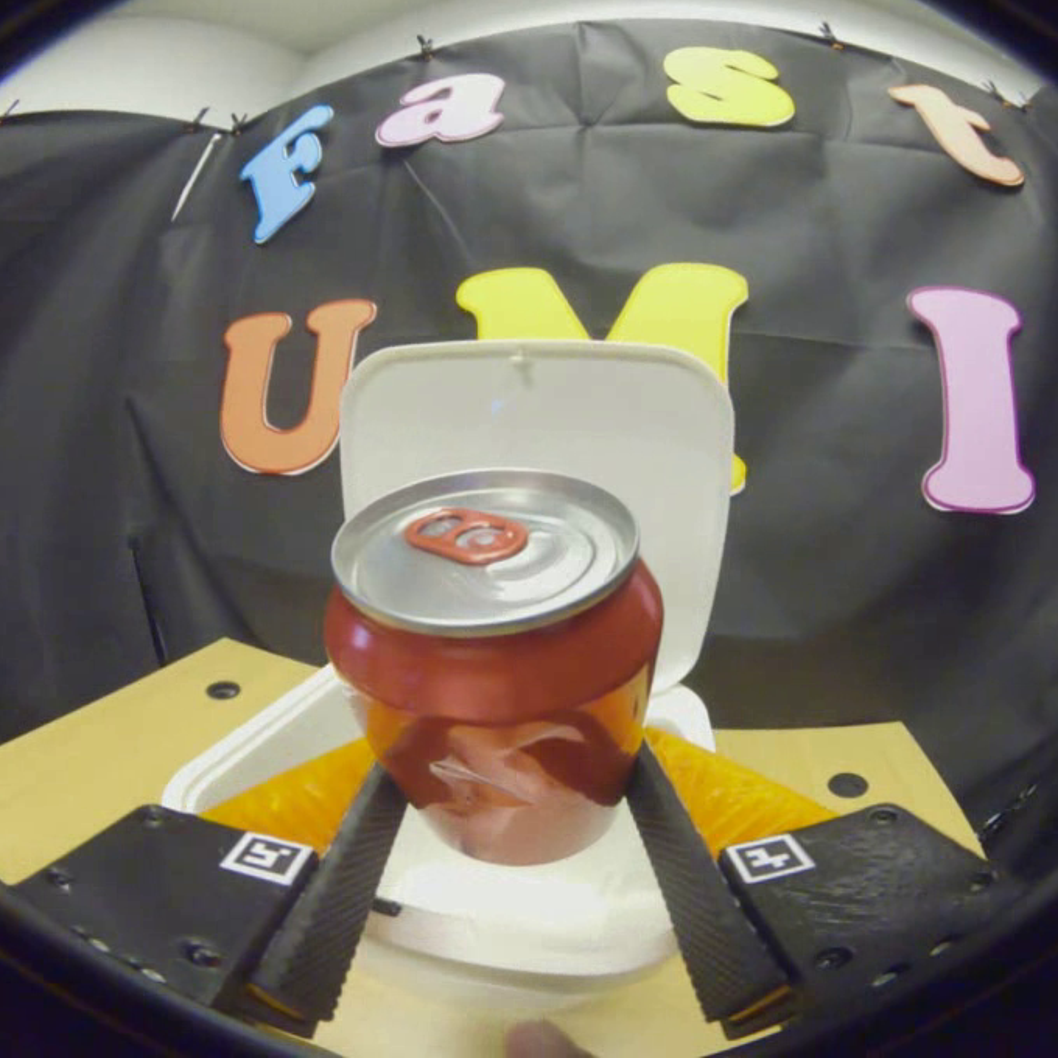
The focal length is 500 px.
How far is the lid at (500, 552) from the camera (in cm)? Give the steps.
Actual span ≈ 5.5 cm
Edge pixels: (332, 552), (635, 552)
Apparent span = 635 - 332 = 303 px
Distance = focal length * actual span / apparent span = 500 * 5.5 / 303 = 9.1 cm
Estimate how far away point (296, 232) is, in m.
0.64
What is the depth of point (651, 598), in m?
0.09
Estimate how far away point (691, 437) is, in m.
0.20
